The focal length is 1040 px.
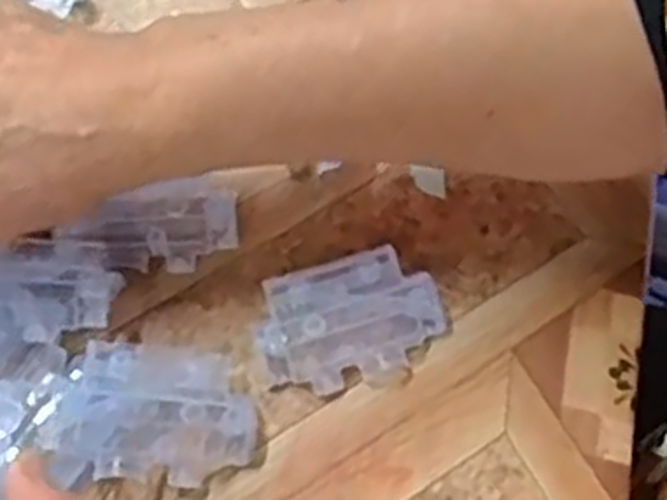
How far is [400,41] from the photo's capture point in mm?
327

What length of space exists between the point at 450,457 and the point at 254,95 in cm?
14.5

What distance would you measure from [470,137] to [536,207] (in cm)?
8.3

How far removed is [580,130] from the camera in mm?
339

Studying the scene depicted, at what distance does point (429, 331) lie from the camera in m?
0.387

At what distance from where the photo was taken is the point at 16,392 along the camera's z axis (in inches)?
13.83

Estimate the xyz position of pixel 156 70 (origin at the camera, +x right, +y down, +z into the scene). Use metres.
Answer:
(-0.057, -0.058, 0.330)

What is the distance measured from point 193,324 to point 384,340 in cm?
7.1

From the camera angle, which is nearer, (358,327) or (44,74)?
(44,74)

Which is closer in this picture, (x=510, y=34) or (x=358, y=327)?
(x=510, y=34)

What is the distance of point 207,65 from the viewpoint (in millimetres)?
327

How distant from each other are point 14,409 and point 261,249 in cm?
10.7

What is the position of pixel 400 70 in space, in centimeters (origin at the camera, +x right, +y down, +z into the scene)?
(2.1, -5.7, 32.6)

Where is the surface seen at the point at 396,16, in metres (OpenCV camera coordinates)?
(0.020, -0.076, 0.331)

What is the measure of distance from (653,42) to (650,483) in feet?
0.627

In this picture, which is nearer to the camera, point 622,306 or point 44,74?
point 44,74

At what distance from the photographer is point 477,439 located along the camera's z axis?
0.373 m

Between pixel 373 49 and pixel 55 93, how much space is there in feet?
0.341

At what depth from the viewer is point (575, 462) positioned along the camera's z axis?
370mm

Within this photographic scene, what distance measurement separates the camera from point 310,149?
1.108 ft

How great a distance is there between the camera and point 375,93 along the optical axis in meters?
0.328
